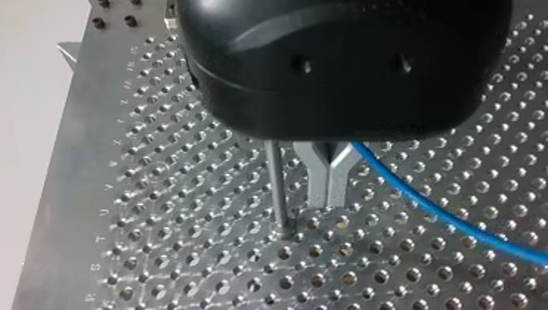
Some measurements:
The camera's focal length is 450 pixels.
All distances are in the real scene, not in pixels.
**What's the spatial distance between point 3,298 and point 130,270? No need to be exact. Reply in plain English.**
Point 130,270 lies at a distance from point 3,298 of about 0.11 m.

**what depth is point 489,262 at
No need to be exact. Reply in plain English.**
Point 489,262 appears at a camera distance of 0.28 m.

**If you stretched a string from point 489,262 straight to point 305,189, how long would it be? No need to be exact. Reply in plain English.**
The estimated distance from point 305,189 to point 489,262 is 0.13 m.

